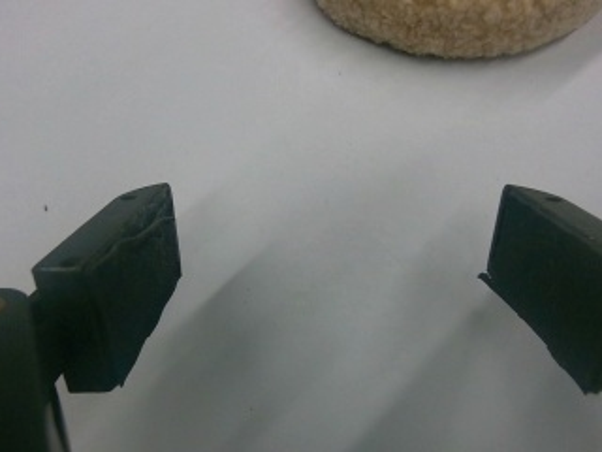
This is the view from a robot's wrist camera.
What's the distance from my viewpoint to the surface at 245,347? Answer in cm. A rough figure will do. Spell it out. Eleven centimetres
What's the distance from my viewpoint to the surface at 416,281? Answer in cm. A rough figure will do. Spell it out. Eleven centimetres
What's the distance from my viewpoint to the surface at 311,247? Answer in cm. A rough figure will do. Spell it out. Twelve centimetres
